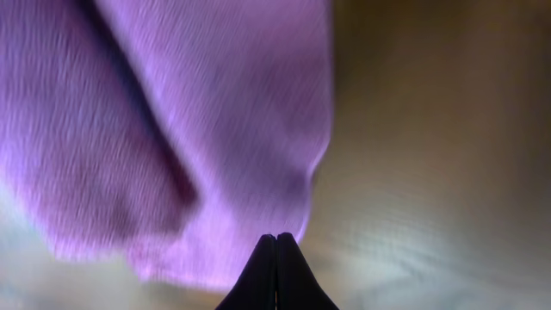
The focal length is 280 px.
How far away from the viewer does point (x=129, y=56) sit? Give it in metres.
0.11 m.

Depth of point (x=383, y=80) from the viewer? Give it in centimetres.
14 cm.

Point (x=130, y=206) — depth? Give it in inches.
5 in.

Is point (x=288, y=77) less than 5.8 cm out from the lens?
No.

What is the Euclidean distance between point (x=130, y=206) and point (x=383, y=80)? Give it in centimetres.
14 cm.

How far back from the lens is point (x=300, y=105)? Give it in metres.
0.13 m.

